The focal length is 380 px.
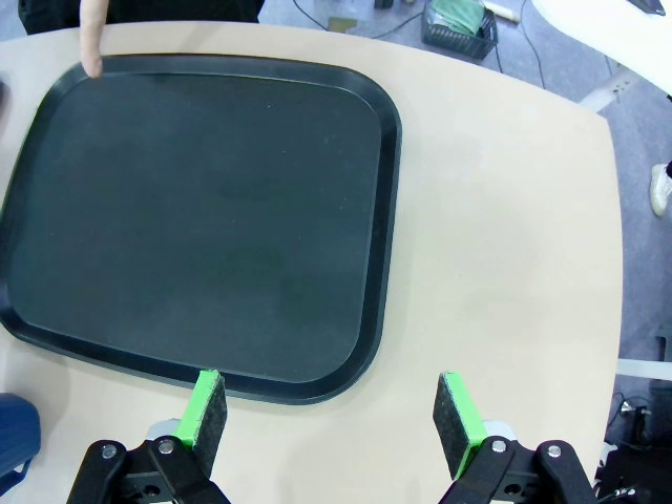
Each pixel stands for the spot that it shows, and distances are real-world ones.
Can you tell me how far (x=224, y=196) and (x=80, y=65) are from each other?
0.22 m

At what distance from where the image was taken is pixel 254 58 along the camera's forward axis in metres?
0.28

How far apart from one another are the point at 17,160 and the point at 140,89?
0.14m

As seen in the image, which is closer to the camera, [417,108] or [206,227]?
[206,227]

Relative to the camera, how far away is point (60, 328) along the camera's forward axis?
0.812 ft

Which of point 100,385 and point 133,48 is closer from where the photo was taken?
point 100,385

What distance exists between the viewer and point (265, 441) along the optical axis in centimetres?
25.7

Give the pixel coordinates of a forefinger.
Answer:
(92,36)

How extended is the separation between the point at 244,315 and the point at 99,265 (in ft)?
0.42

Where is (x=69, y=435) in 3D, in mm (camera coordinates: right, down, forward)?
(-226, 146, 237)

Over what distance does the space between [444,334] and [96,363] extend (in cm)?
26.9

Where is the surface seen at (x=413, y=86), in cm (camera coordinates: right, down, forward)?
(6.7, -15.7, 31.0)

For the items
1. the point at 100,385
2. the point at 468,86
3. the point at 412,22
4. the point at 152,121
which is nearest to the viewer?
the point at 100,385

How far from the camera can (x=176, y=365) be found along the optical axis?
254 mm

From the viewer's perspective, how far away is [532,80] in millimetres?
1325

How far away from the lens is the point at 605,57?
142.4 centimetres

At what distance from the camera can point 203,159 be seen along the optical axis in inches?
10.97

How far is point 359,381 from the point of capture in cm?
27.1
